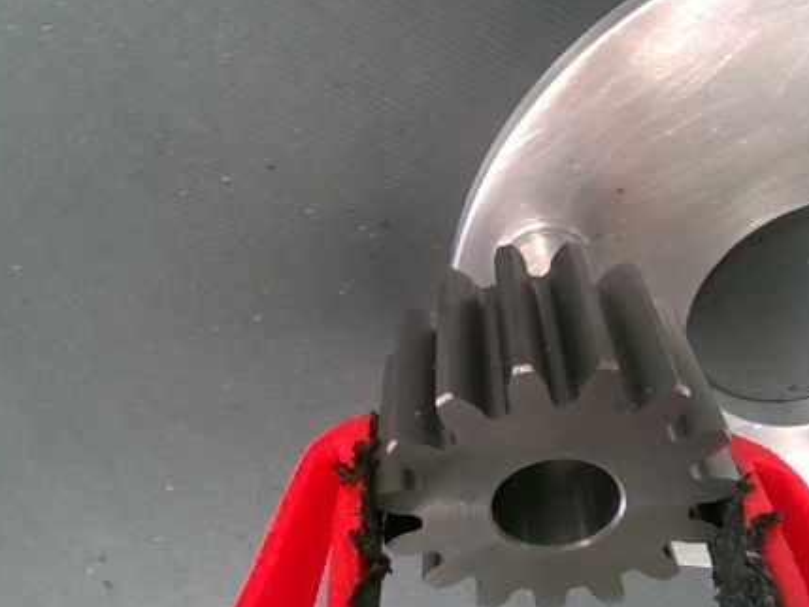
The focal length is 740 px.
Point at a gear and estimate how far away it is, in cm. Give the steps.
Position in the image: (555, 438)
Endpoints: (379, 434), (722, 424)
Apparent span = sqrt((722 - 379)^2 + (434 - 424)^2) = 343 px
Physical span ≈ 3.8 cm
Distance = focal length * physical span / apparent span = 740 * 3.8 / 343 = 8.2 cm
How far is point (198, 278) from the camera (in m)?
0.133
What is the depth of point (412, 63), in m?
0.115
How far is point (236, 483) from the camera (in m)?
0.158
